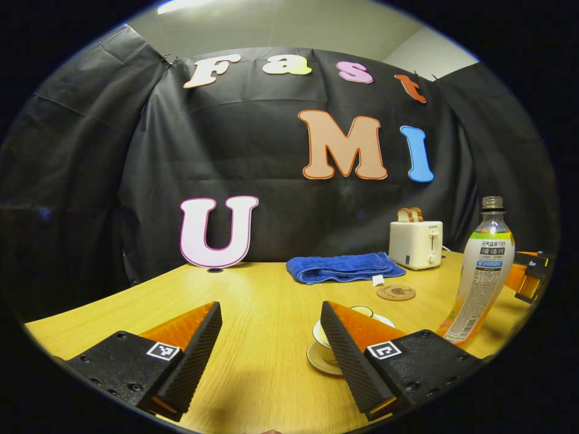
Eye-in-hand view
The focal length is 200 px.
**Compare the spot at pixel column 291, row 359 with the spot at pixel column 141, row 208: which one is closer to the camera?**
the spot at pixel column 291, row 359

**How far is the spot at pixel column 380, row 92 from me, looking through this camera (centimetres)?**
68.6 cm

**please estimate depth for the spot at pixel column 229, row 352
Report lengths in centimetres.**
16.7 cm

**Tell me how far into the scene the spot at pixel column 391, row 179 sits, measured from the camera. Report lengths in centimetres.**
68.2 cm

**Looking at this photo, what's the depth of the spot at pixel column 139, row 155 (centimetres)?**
55.6 cm

